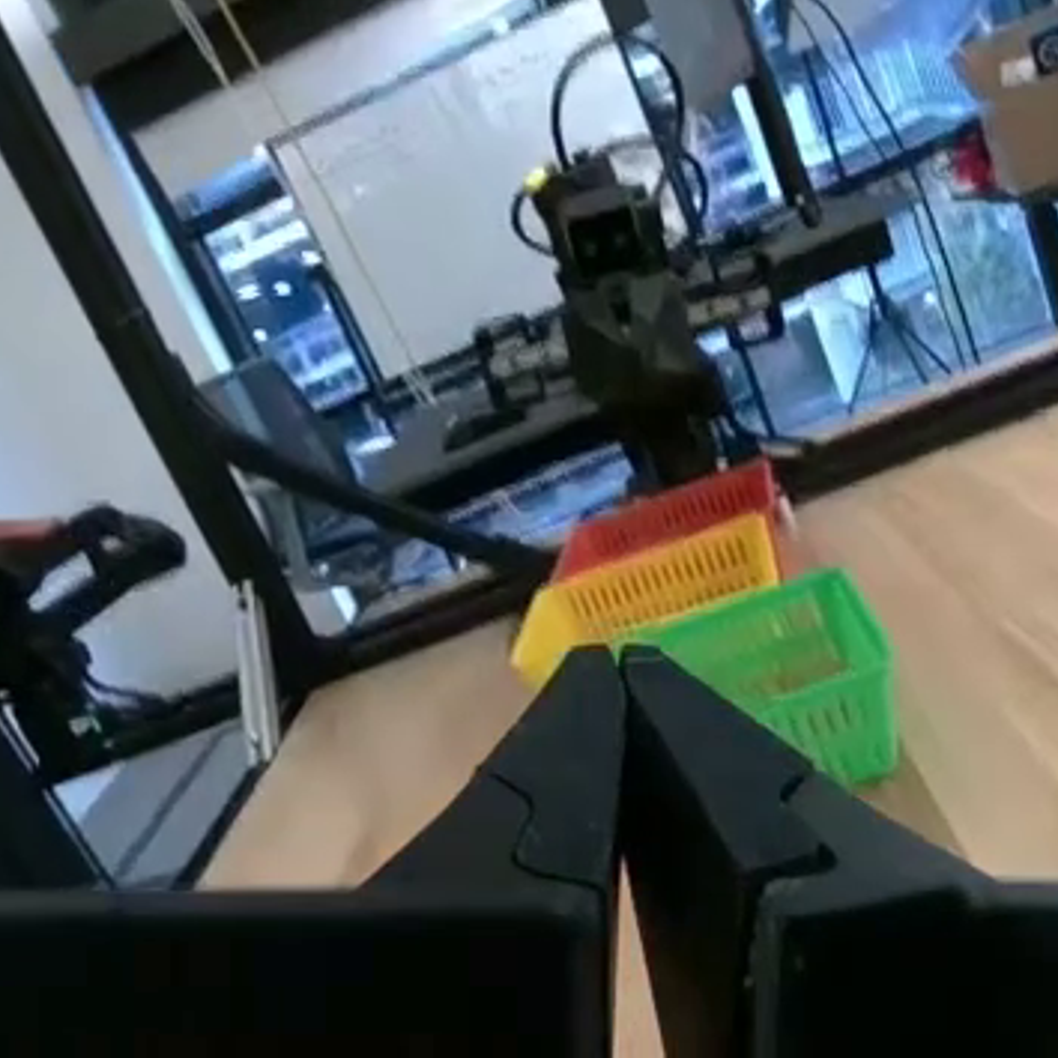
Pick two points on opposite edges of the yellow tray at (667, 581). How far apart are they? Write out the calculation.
Physical size ≈ 17.2 cm
Opposite edges: (515, 649), (772, 536)
Size in pixels = √((772 − 515)² + (649 − 536)²) = 281 px
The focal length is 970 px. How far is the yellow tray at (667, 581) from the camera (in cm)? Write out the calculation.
Distance from the camera = focal length × physical size ÷ size in pixels = 970 × 17.2 ÷ 281 = 59.4 cm
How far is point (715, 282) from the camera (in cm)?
59.5
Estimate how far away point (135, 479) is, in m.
3.534
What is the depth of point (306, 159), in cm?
329.1
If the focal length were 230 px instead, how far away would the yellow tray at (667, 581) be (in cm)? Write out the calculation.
Distance from the camera = focal length × physical size ÷ size in pixels = 230 × 17.2 ÷ 281 = 14.1 cm
